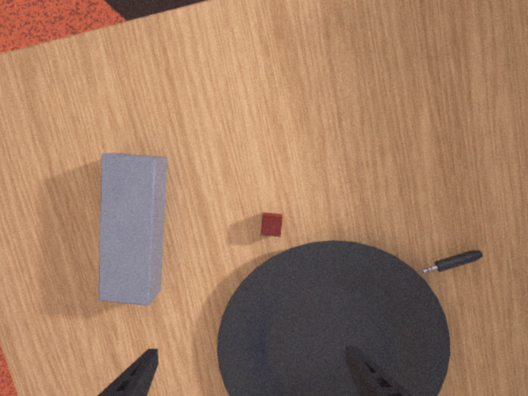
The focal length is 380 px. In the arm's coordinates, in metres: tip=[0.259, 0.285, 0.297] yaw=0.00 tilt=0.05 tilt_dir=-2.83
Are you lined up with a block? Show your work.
Block: at (271, 224)
Going straight down, the gripper lands at: (261, 226)
Error right in the picture ~ 0.009 m
Error up in the picture ~ 0.001 m
Picture right, in the arm's axes = (cos(yaw), sin(yaw)) = (cos(0.00), sin(0.00)) = (1.000, 0.000)
Picture up, in the arm's axes = (-sin(yaw), cos(yaw)) = (0.000, 1.000)
Move = error right * picture right + error up * picture up = 0.009 * (1.000, 0.000) + 0.001 * (0.000, 1.000) = (0.009, 0.001) m
Target = tip + move = (0.259, 0.285) + (0.009, 0.001) = (0.268, 0.286) m
Distance to move = sqrt(0.009**2 + 0.001**2) = 0.009 m
Lined up (within 0.02 m)? 0.009 < 0.02, so yes
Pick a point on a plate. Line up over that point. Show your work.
Plate: at (313, 328)
Going straight down, the gripper lands at: (261, 226)
Error right in the picture ~ 0.048 m
Error up in the picture ~ -0.105 m
Picture right, in the arm's axes = (cos(yaw), sin(yaw)) = (cos(0.00), sin(0.00)) = (1.000, 0.000)
Picture up, in the arm's axes = (-sin(yaw), cos(yaw)) = (0.000, 1.000)
Move = error right * picture right + error up * picture up = 0.048 * (1.000, 0.000) + (-0.105) * (0.000, 1.000) = (0.048, -0.105) m
Target = tip + move = (0.259, 0.285) + (0.048, -0.105) = (0.307, 0.180) m
Distance to move = sqrt(0.048**2 + (-0.105)**2) = 0.115 m
Lined up to begin with (within 0.02 m)? 0.115 >= 0.02, so no
